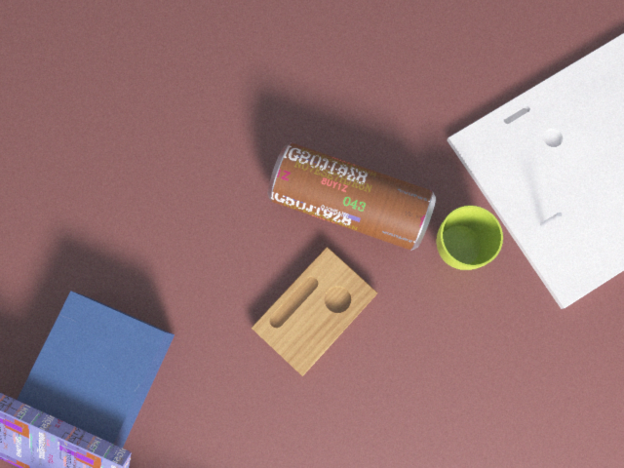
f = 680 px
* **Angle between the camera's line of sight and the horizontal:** 79°
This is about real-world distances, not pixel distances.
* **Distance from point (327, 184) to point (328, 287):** 0.089 meters
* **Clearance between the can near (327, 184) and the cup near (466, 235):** 0.011 meters
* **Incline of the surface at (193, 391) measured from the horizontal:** 0°
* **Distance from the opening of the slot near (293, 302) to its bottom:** 0.004 meters
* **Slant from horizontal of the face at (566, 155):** 0°
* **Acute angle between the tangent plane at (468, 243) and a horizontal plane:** 0°
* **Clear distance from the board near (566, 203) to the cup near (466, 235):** 0.023 meters
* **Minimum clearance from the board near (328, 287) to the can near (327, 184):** 0.021 meters
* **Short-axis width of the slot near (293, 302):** 0.012 meters
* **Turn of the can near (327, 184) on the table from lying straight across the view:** 20°
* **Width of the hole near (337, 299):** 0.023 meters
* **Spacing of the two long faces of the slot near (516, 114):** 0.007 meters
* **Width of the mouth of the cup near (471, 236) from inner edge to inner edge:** 0.047 meters
